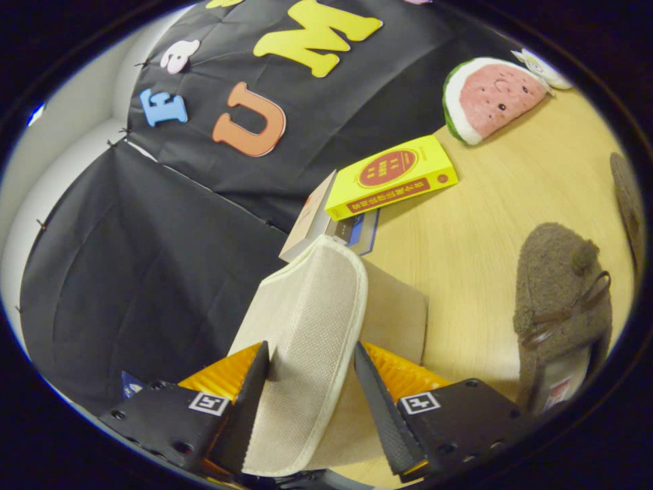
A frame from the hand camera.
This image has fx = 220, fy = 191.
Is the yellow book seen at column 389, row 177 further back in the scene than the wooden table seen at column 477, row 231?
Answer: Yes
